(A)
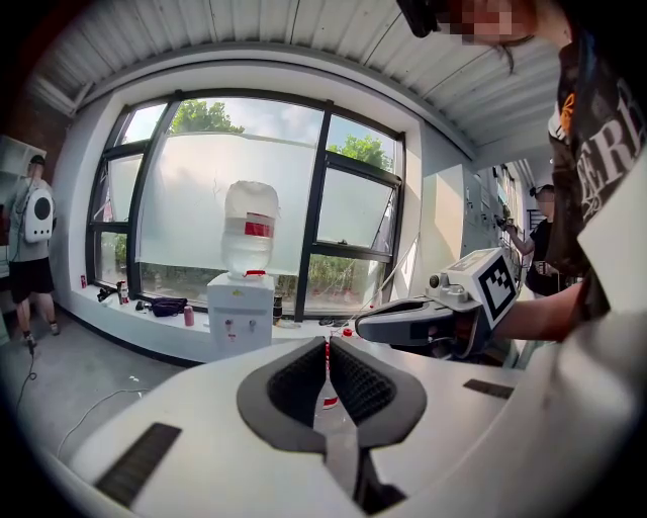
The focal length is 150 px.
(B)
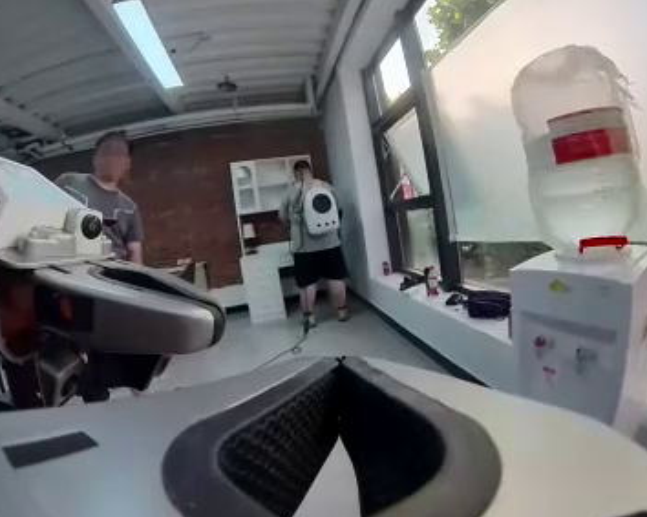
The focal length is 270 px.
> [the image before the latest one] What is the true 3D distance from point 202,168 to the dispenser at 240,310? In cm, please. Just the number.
132.1
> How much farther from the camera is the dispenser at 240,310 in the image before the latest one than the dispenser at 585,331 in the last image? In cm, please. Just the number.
18.9
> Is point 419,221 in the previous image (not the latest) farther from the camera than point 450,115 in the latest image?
no
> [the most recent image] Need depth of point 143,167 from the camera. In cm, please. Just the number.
325.8
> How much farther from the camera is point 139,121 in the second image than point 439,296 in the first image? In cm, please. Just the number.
280.5
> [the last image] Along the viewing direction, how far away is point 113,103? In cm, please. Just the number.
270.3
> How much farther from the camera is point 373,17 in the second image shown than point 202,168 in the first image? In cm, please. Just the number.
68.8
